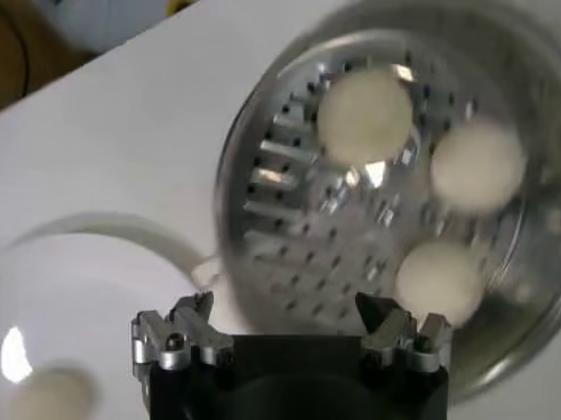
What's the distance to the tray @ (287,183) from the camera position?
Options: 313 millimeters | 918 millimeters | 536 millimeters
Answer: 313 millimeters
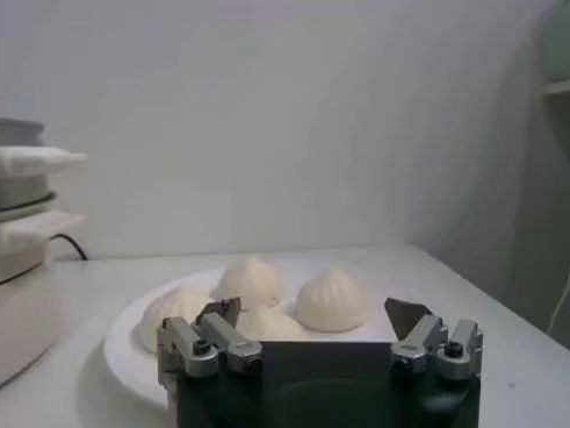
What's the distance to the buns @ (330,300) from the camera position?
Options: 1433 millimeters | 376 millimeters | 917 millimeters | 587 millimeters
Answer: 376 millimeters
